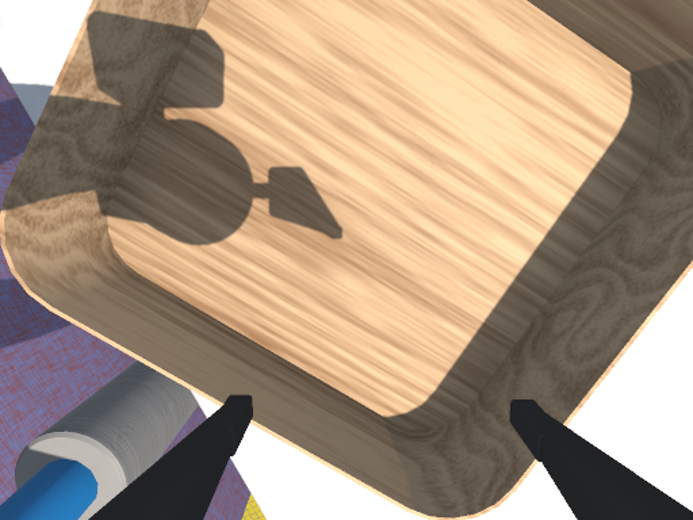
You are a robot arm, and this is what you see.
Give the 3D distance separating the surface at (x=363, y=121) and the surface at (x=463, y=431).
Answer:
23.9 centimeters
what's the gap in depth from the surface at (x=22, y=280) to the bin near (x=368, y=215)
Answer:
7.5 centimeters
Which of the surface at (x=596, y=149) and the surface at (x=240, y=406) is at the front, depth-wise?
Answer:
the surface at (x=240, y=406)
